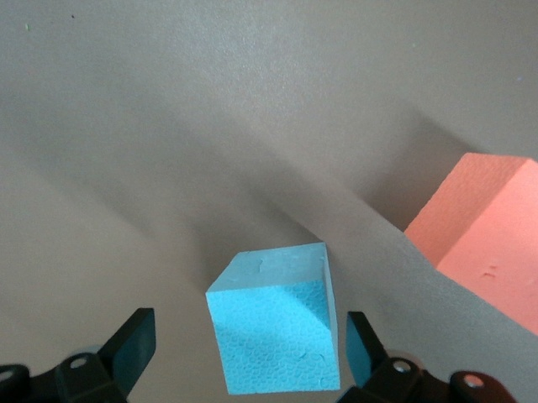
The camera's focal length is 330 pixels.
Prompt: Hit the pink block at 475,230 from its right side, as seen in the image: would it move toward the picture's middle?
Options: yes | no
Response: yes

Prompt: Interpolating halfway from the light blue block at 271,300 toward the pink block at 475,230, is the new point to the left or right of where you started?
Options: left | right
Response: right

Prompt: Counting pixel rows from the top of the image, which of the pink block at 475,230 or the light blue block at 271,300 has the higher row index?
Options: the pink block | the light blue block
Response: the light blue block

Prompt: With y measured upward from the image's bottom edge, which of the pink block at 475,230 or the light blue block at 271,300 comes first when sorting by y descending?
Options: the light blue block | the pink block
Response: the pink block

